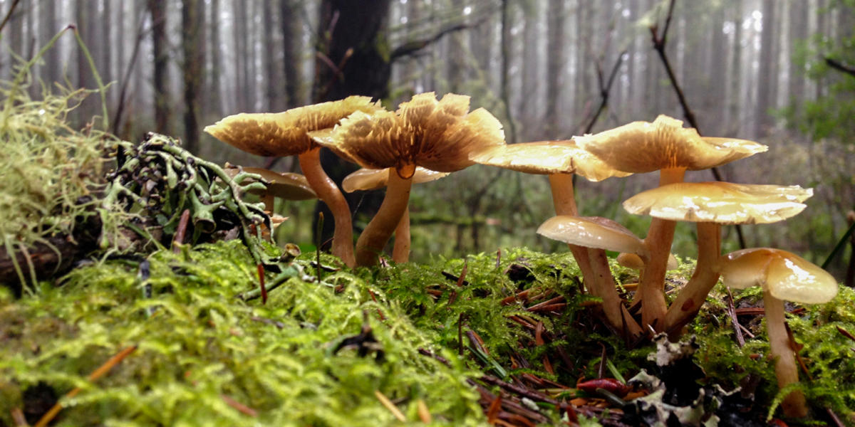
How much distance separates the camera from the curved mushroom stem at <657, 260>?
Roughly 137 millimetres.
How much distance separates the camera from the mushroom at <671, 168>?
Roughly 136 millimetres.
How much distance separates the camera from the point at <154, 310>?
Roughly 92 millimetres.
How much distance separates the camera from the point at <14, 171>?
Roughly 100 millimetres.
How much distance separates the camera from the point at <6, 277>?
Roughly 95 millimetres.
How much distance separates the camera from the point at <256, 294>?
Roughly 106 millimetres.
